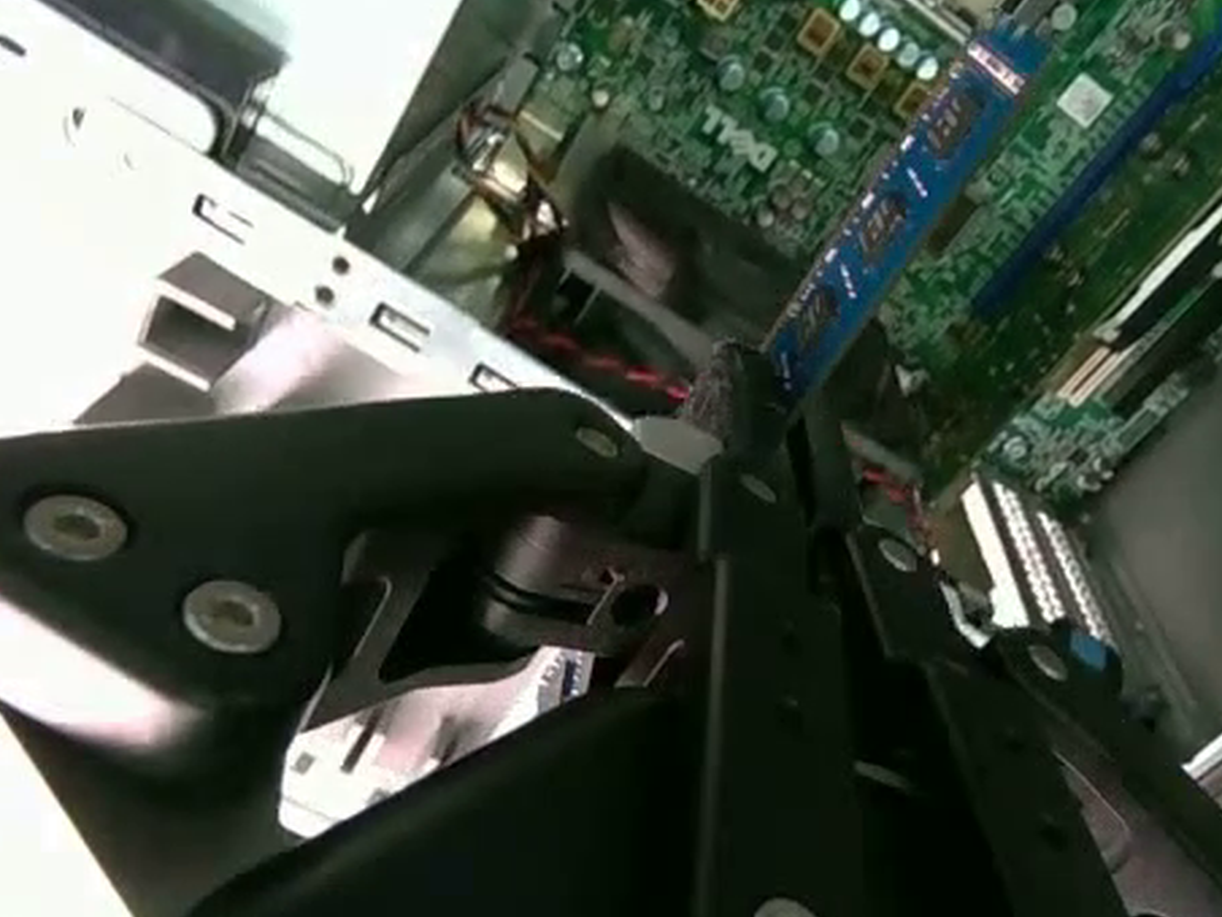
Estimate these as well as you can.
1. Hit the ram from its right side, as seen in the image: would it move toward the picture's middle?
yes
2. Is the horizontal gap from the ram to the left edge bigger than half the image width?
yes
